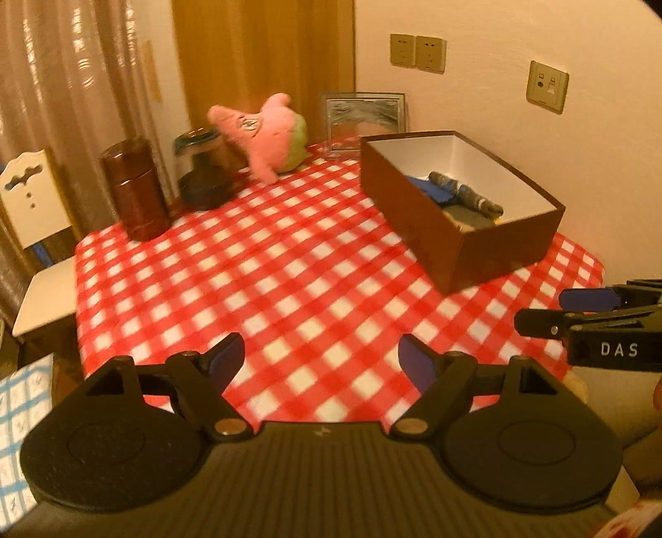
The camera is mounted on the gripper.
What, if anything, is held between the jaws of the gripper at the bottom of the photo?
Nothing; the jaws are open and empty.

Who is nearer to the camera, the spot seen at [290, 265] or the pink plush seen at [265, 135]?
The spot seen at [290, 265]

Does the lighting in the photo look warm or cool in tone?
The lighting looks warm, giving the wall a yellowish tint.

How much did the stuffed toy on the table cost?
The photo can't show what the toy cost, so I can't tell.

